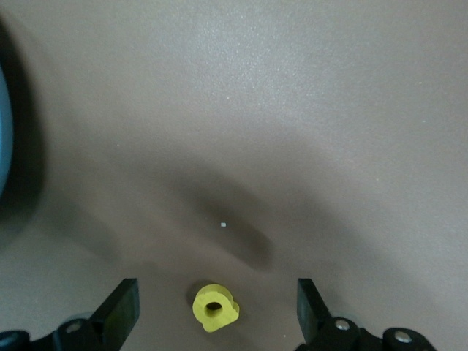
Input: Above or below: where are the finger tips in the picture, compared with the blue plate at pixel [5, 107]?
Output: below
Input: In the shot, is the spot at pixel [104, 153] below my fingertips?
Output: no
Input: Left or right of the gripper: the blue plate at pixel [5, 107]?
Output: left
